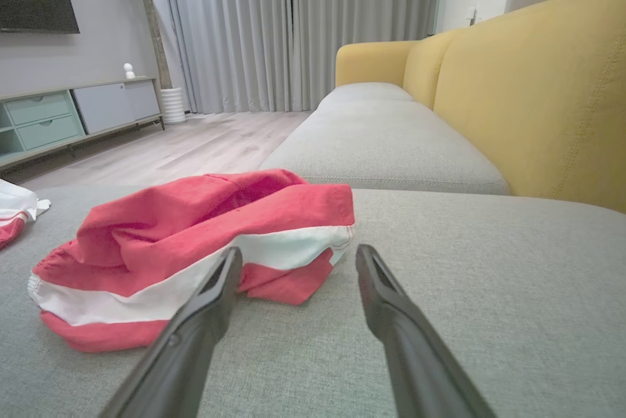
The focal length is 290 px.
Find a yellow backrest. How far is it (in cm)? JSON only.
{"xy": [550, 87], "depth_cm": 49.8}
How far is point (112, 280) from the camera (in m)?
0.227
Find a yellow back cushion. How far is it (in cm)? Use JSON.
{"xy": [424, 87], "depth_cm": 151.6}
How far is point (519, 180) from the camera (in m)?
0.574
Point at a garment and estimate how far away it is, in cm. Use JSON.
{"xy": [112, 283], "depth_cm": 22.6}
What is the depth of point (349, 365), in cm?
18.3
